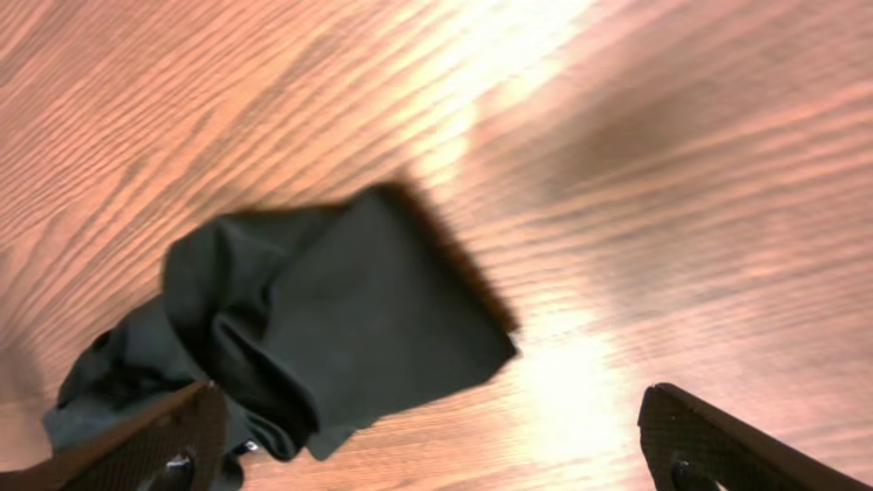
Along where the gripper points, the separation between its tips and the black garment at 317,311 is 14.4 centimeters.
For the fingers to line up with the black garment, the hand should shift 6.8 centimeters to the left.
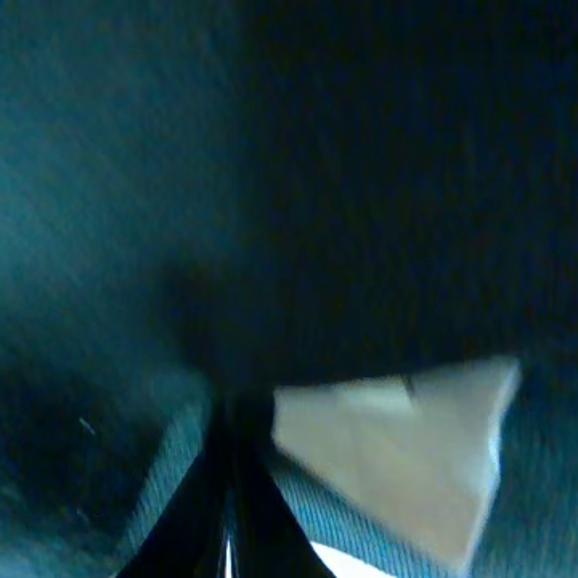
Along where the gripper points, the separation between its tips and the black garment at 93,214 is 4.0 centimeters.
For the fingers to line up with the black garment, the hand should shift 3.0 centimeters to the left.
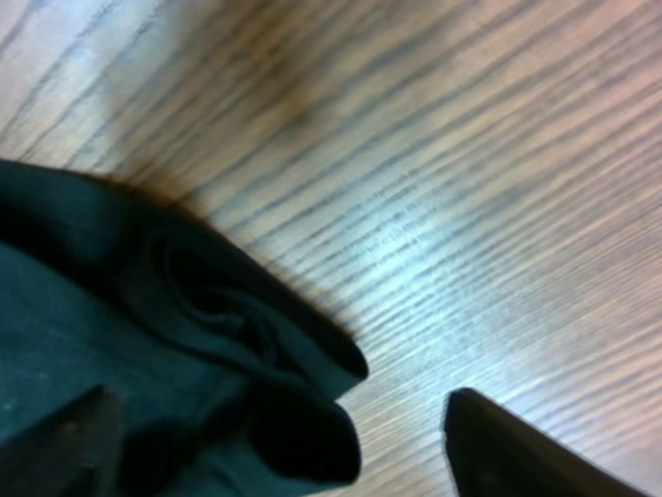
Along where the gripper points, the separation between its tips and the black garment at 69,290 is 5.6 centimeters.
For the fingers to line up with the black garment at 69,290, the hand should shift 7.1 centimeters to the left.
